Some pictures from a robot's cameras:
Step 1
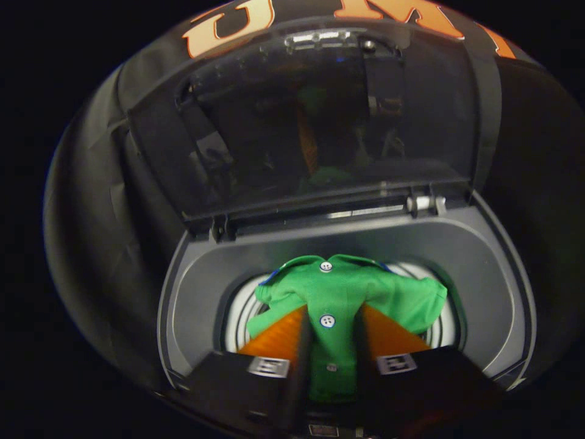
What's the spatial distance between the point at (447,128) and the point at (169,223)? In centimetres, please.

75.3

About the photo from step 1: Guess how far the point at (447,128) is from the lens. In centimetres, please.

14.0

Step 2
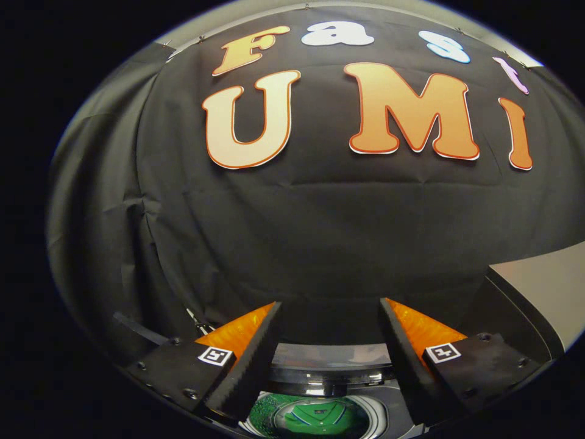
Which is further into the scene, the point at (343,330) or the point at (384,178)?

point at (343,330)

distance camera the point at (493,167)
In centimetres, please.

30.1

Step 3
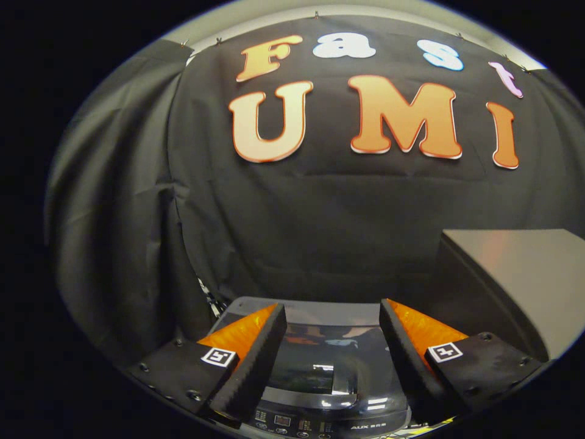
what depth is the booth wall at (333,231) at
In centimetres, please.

60.6

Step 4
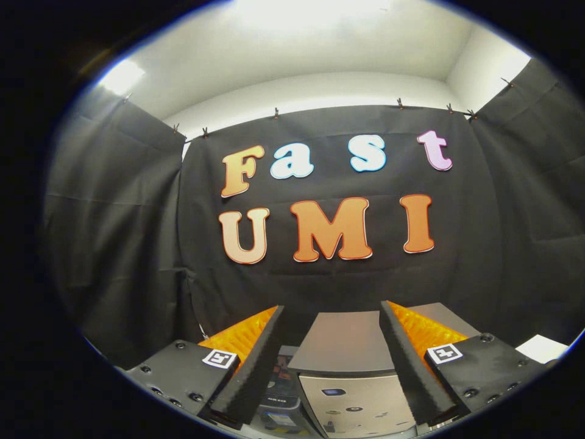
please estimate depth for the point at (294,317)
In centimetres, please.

86.8

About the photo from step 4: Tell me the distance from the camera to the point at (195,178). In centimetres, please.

115.7

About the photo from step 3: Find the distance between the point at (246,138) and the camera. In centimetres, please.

61.8

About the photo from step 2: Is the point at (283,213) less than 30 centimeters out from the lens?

no

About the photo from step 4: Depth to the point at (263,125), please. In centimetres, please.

113.2

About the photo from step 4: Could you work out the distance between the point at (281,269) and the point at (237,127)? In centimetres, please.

109.7

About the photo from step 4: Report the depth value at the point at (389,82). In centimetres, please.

102.6

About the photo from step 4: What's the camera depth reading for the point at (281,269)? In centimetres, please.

92.4

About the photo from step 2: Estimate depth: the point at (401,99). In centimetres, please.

33.9

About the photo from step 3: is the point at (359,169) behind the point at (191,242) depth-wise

no

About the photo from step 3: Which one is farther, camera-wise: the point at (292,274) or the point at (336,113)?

point at (292,274)

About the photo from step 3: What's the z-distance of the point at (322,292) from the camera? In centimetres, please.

68.2

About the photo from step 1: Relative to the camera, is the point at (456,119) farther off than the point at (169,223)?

no

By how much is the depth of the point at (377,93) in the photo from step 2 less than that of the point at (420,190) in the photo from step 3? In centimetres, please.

13.3

